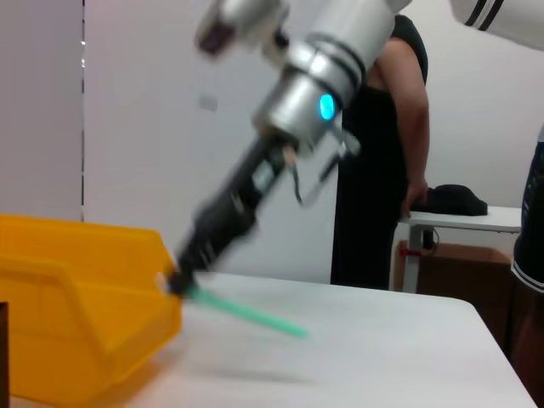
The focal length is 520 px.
Prompt: What's the z-distance of the point at 150,207 from the camera?
Response: 33.1 inches.

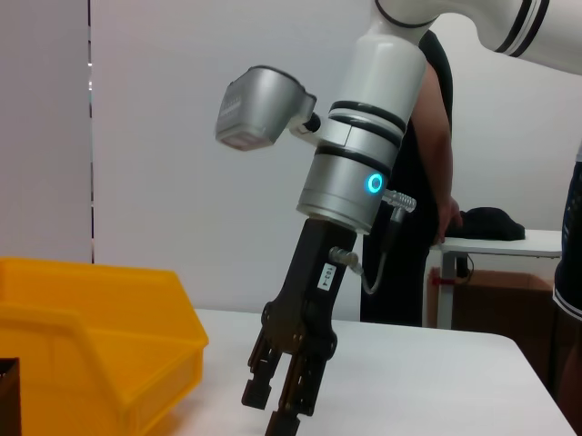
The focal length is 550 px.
Prompt: What's the z-distance of the point at 502,233 from the camera?
Response: 84.3 inches.

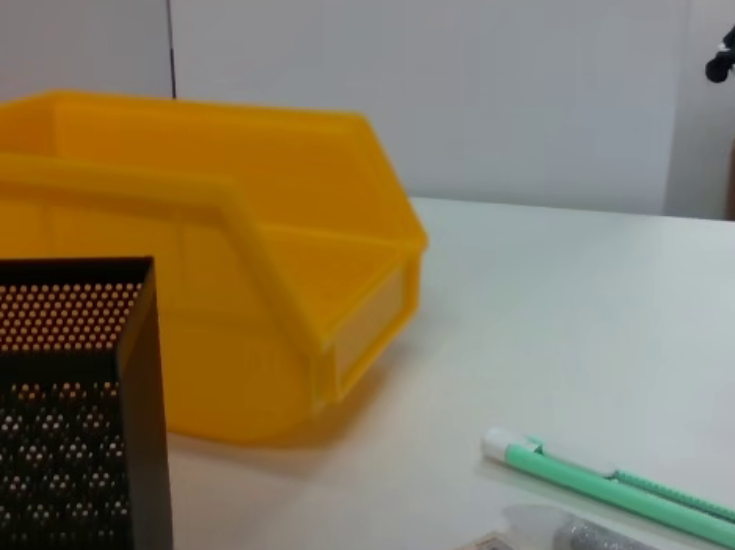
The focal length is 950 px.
Prompt: What's the z-distance of the point at 77,506 from the camera?
Response: 9.7 inches.

